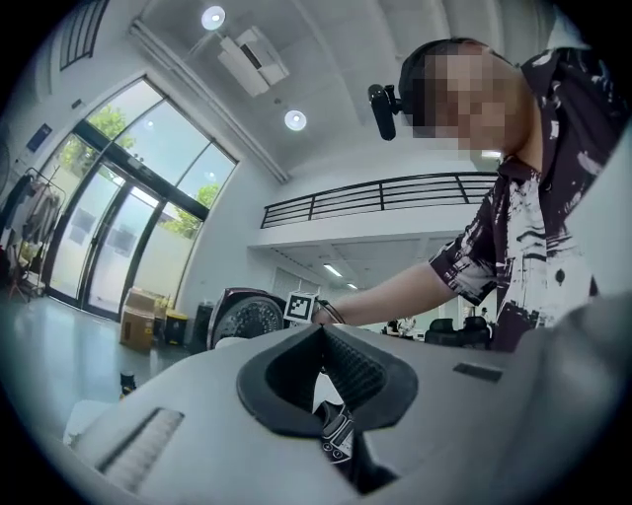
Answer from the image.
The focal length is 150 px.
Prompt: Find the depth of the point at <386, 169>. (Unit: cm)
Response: 292 cm

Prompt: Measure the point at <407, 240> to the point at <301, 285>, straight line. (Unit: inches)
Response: 168 in

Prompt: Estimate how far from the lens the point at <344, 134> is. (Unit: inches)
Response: 147 in

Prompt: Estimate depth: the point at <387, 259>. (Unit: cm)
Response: 370 cm

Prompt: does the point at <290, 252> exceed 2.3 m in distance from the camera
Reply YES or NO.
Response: YES

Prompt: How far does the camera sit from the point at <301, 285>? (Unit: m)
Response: 5.83 m

